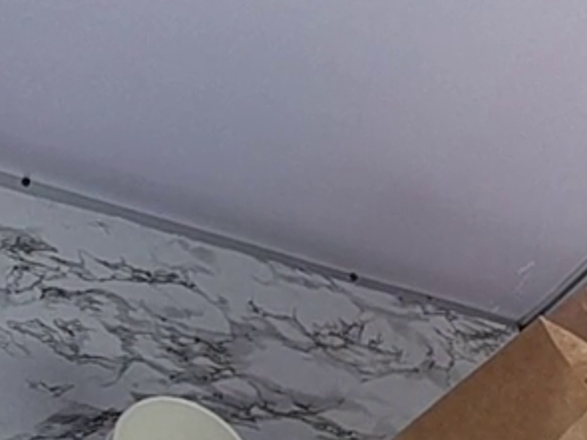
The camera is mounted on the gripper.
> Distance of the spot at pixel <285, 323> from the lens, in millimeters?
around 687 mm
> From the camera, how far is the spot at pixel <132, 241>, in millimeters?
around 650 mm
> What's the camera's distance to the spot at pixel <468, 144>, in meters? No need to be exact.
around 0.74 m
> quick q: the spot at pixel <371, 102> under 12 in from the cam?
no
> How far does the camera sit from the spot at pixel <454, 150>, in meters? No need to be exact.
around 0.74 m
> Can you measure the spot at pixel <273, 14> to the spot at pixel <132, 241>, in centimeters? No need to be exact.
around 25 cm
